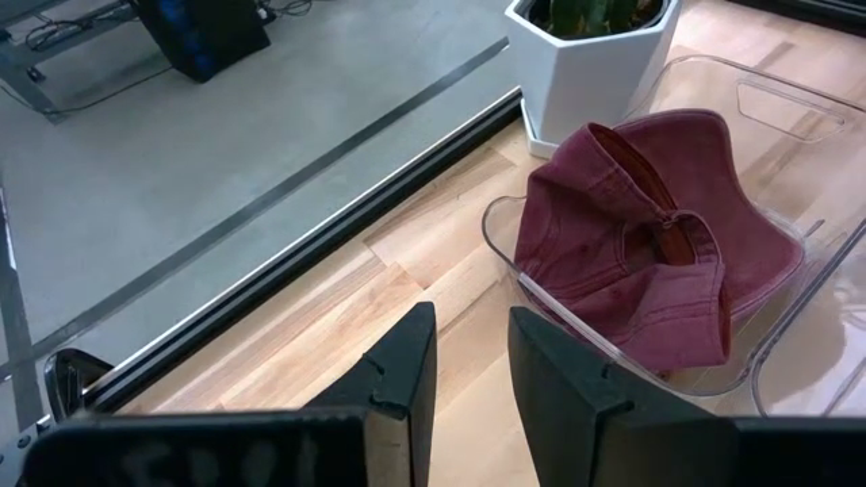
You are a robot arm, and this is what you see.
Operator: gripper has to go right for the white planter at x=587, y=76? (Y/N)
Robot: Y.
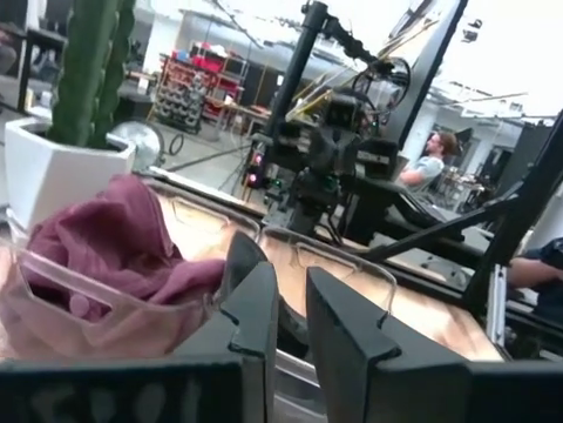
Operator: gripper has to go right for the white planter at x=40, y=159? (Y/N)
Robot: N.
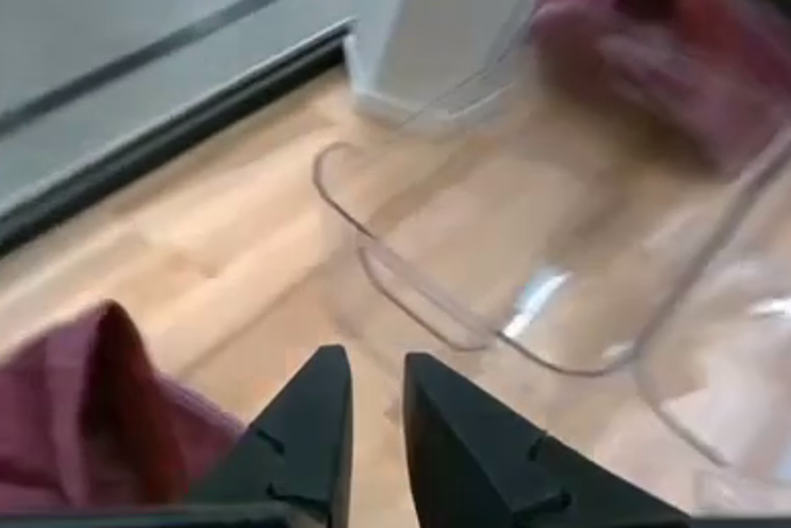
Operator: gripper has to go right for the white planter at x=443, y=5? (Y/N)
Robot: Y.
